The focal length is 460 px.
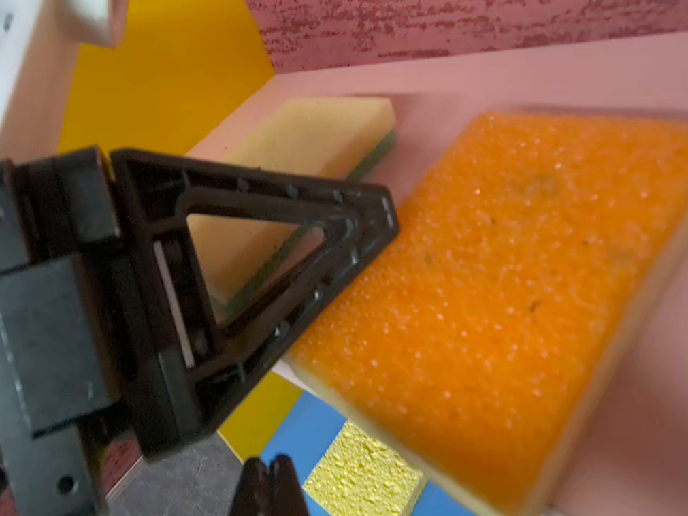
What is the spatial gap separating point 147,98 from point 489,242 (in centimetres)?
23.6

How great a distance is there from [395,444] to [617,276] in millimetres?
63

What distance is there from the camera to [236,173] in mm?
112

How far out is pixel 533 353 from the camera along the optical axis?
114mm

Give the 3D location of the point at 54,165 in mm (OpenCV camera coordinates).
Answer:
(-59, -18, 84)

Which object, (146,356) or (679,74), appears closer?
(146,356)

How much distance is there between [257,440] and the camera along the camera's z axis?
1.413ft

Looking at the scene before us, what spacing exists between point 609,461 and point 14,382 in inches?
4.72

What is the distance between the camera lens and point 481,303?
0.415 feet

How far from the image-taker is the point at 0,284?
72mm

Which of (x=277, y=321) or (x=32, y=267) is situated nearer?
(x=32, y=267)

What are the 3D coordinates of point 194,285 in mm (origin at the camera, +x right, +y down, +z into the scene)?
(-37, 6, 109)

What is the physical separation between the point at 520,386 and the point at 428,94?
17.7cm

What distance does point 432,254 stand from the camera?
0.143 meters

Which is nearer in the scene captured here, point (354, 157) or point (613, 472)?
point (613, 472)

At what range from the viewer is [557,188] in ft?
0.466

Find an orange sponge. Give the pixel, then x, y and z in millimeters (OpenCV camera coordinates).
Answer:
(514, 295), at (41, 8, 125)

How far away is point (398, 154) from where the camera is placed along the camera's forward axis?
0.221m
